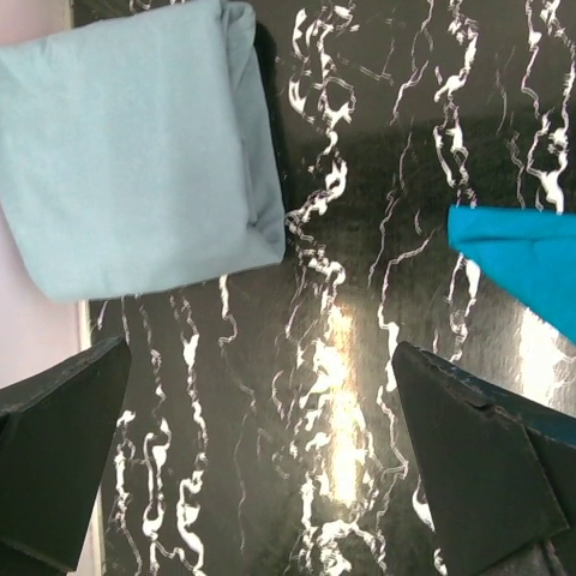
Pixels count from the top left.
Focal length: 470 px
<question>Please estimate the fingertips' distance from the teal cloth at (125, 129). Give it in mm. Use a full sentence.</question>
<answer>Measured at the fingertips, my distance to the teal cloth at (125, 129) is 270 millimeters.</answer>
